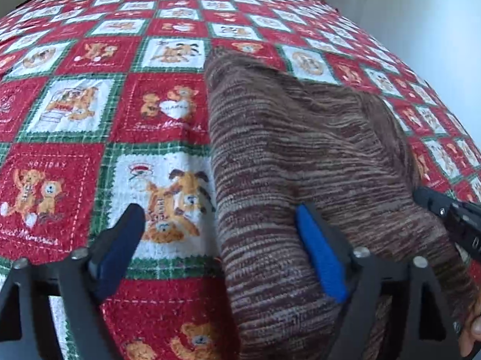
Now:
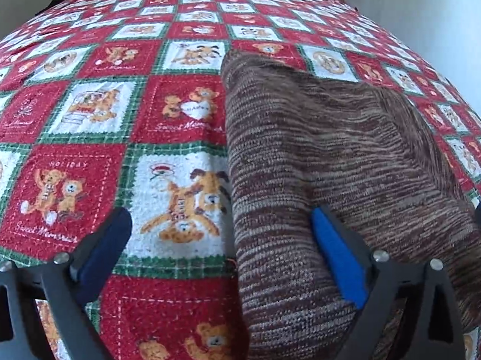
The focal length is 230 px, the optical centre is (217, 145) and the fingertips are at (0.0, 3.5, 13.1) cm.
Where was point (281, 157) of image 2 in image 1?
[267, 157]
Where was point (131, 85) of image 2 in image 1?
[110, 82]
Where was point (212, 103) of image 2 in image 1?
[191, 102]
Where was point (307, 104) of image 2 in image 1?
[291, 106]
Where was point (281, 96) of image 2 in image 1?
[266, 97]
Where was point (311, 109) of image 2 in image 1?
[295, 110]
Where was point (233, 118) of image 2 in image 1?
[218, 117]
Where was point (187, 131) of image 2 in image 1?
[166, 131]
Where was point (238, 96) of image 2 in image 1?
[223, 94]
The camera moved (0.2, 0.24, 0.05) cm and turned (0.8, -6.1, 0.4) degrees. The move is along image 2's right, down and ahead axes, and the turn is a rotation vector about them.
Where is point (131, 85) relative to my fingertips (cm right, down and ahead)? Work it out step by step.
Same point in image 1: (110, 82)
Lens distortion: too large to triangulate
Estimated depth ≈ 21.3 cm
Right of the camera ≈ -8.6 cm
Down from the camera ≈ -6.1 cm
Offset = (right, down, depth) - fingertips = (-8.6, -6.1, 21.3) - (0.0, 3.5, 13.1) = (-8.6, -9.6, 8.2) cm
Is that point where the fingertips would close? no
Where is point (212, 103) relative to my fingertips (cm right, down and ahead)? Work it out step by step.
Same point in image 1: (191, 102)
Lens distortion: small
With the camera's turn undone = (191, 102) rotated by (-0.8, 6.1, -0.4) degrees = (215, 106)
Parallax in x = 215 - 212 = 3 px, too small to triangulate
Estimated depth ≈ 20.1 cm
Right of the camera = (x - centre x) · depth / focal length = (212 - 217) · 20.1 / 230 = -0.4 cm
Down from the camera = (y - centre y) · depth / focal length = (103 - 145) · 20.1 / 230 = -3.7 cm
Offset = (right, down, depth) - fingertips = (-0.4, -3.7, 20.1) - (0.0, 3.5, 13.1) = (-0.4, -7.2, 7.0) cm
Is that point where the fingertips would close? no
